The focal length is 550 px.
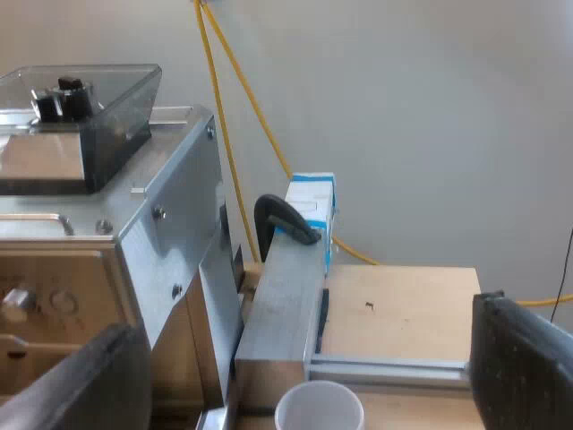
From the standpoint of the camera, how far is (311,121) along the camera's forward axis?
3.923 feet

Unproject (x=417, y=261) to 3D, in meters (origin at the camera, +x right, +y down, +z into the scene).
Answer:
(0.295, 0.087, 1.314)

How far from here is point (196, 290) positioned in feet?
1.66

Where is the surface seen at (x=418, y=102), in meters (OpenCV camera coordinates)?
(0.255, -0.252, 1.132)

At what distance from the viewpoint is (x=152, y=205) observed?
1.288ft

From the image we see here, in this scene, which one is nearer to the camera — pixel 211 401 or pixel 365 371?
pixel 211 401

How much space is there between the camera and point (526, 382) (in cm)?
8.7

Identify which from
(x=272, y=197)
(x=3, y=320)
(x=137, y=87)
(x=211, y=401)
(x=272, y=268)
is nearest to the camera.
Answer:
(x=3, y=320)

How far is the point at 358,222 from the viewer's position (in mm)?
1294

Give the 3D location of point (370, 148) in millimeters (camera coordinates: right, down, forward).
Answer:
(166, -168, 1201)

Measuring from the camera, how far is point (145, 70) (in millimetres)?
492

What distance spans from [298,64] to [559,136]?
549 millimetres

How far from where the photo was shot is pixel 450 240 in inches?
50.08

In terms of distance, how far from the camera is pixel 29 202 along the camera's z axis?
0.39m

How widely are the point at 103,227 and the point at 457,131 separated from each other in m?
0.94

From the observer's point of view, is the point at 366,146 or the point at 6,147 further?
the point at 366,146

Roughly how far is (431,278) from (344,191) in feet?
1.54

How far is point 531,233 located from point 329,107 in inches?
20.84

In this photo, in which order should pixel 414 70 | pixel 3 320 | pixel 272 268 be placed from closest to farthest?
pixel 3 320 → pixel 272 268 → pixel 414 70

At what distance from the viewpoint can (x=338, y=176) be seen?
4.085ft

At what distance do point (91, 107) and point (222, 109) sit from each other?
82.4 cm

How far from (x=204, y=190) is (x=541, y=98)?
0.83 meters

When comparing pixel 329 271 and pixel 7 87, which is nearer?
pixel 7 87
